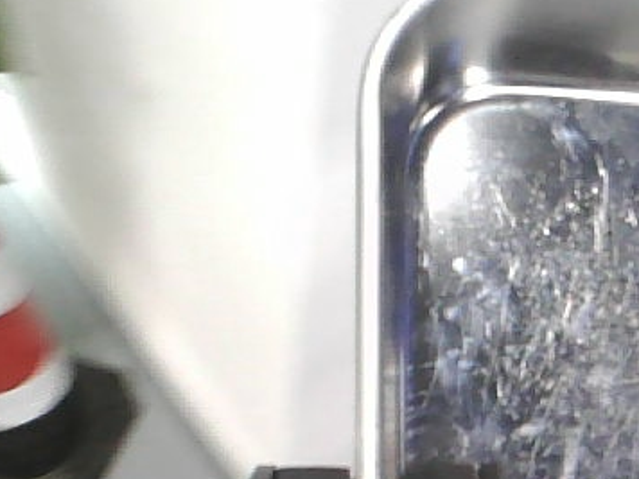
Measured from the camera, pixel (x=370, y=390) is 12.7 centimeters away.
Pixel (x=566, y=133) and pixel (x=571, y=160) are 0.7 centimeters apart.
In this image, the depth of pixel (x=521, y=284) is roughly 17.2 centimeters.
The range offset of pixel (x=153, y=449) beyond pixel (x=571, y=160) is 104.5 centimeters.
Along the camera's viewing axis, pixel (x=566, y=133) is 18.0 centimeters out.
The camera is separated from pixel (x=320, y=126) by 72.6 centimeters.
